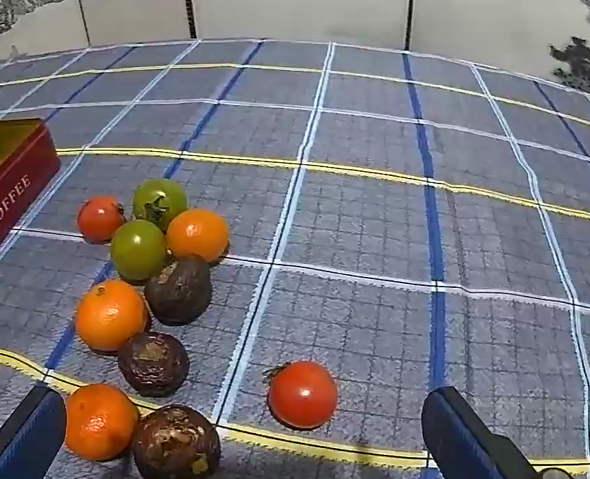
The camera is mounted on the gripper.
- The spot at x=37, y=20 — depth? A rough figure will do.
- approximately 107 centimeters
- Looking from the camera, how much further away is the spot at x=157, y=163 than the spot at x=224, y=254? A rough figure will do.
- approximately 8 centimeters
- In this picture, how far from the camera is the spot at x=169, y=114? A rough figure will do.
- approximately 41 centimeters
